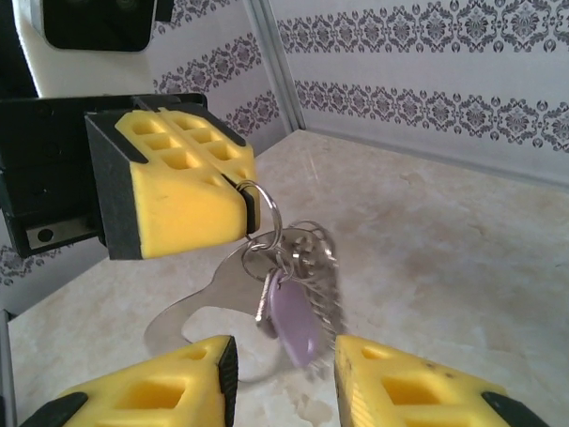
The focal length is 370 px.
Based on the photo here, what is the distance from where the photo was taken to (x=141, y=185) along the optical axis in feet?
0.384

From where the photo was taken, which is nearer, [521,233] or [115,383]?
[115,383]

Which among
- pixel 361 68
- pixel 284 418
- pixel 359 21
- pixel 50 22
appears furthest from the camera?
pixel 361 68

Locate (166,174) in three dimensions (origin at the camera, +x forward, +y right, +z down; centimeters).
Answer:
(11.8, -3.8, -1.3)

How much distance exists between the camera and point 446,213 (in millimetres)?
523

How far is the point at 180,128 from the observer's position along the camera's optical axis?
0.472ft

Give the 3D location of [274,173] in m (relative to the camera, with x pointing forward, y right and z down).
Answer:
(0.765, -0.020, -0.083)

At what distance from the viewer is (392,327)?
412 millimetres

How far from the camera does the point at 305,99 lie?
2.851ft

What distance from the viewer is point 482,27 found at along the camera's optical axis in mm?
487

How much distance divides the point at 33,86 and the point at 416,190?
0.522 meters

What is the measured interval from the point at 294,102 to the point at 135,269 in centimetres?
52.9

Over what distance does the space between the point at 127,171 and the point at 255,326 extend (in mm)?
386

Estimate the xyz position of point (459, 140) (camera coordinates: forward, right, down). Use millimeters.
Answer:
(612, 291, -122)

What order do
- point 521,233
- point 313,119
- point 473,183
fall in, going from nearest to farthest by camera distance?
point 521,233 → point 473,183 → point 313,119

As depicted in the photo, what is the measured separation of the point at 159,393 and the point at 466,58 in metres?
0.595

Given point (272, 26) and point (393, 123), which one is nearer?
point (393, 123)

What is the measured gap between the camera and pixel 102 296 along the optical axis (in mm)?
616

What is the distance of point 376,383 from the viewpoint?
67 mm

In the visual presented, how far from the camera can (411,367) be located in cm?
7.2

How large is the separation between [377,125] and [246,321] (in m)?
0.470

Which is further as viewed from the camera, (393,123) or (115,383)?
(393,123)

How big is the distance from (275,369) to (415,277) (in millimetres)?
201
